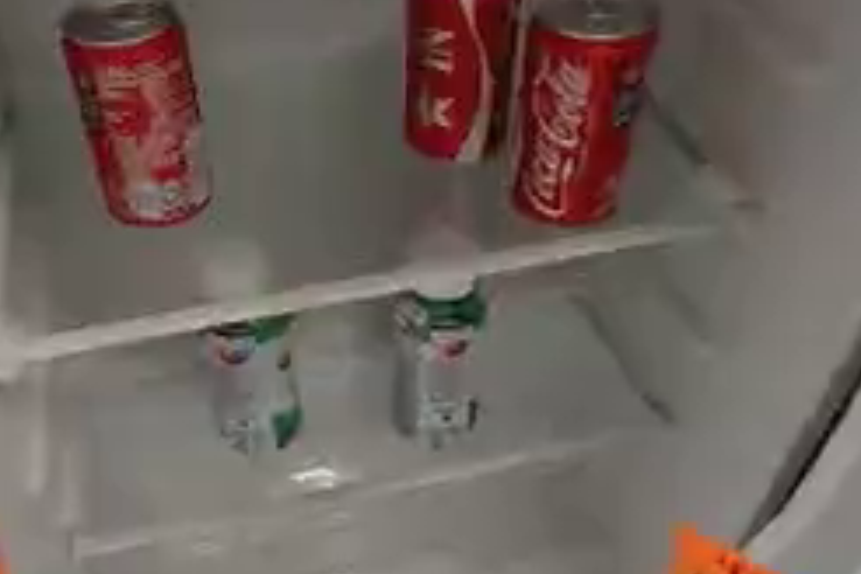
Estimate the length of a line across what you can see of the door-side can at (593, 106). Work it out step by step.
Real size ≈ 5.3 cm
Endpoints: (520, 92), (633, 115)
Size in pixels = √((633 − 520)² + (115 − 92)²) = 115 px
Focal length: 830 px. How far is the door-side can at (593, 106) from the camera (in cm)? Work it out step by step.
Distance = focal length × real size ÷ size in pixels = 830 × 5.3 ÷ 115 = 38.3 cm
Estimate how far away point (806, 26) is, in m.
0.37
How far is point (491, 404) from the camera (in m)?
0.58
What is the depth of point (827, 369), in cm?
41.2
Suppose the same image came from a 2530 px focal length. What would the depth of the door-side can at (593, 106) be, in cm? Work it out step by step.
Distance = focal length × real size ÷ size in pixels = 2530 × 5.3 ÷ 115 = 116.6 cm
